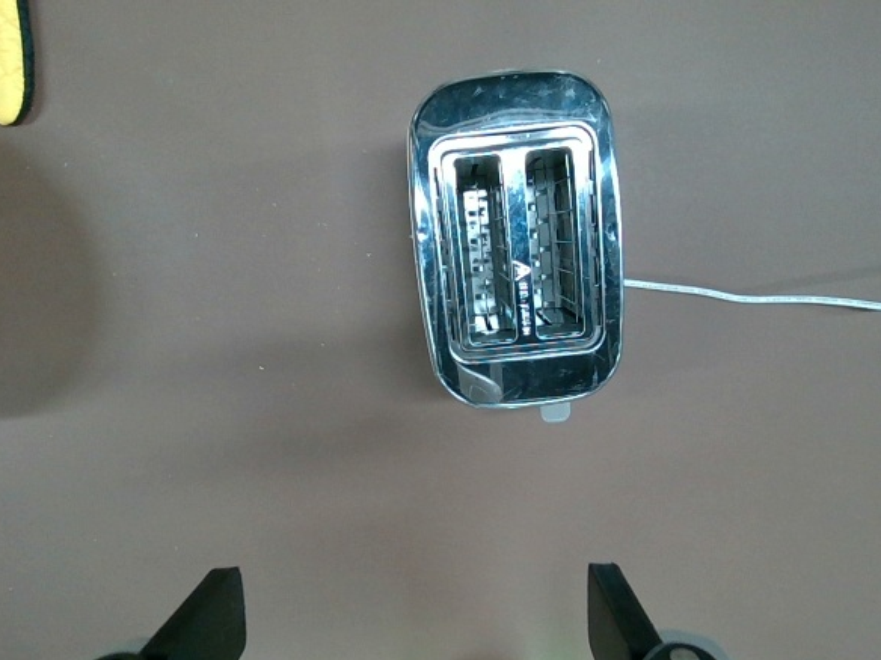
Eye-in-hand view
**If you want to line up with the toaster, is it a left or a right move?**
Right, that's it.

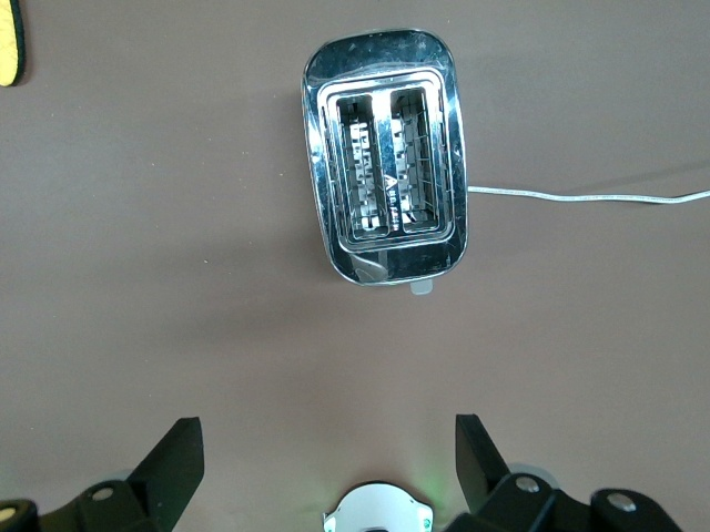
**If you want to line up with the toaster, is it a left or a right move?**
Right, that's it.

